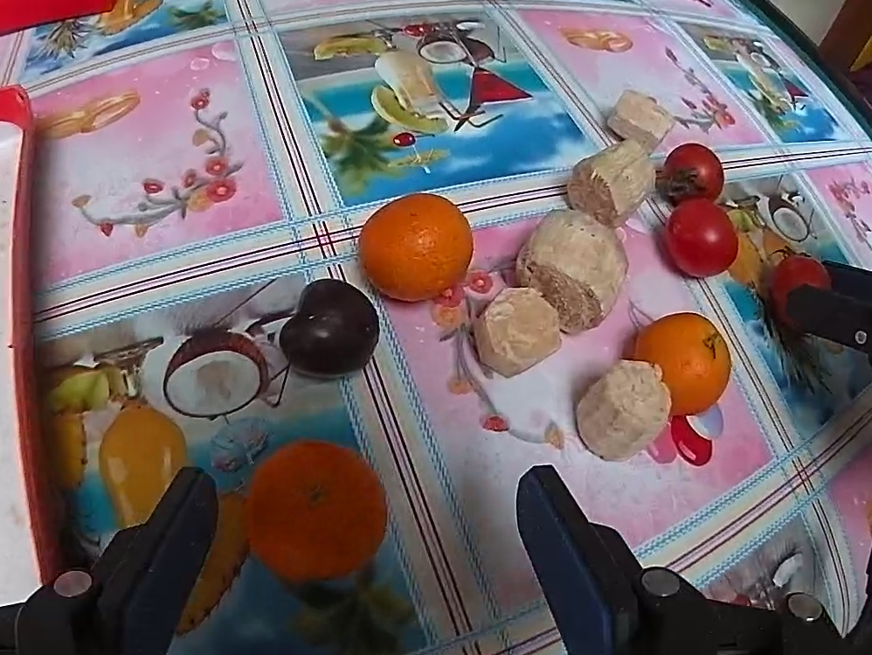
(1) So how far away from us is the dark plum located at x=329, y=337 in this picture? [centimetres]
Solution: 14.9
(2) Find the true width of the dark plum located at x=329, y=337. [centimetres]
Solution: 2.6
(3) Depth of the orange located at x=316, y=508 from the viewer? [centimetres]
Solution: 11.9
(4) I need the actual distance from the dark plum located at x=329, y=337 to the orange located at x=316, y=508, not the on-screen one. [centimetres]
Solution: 4.9
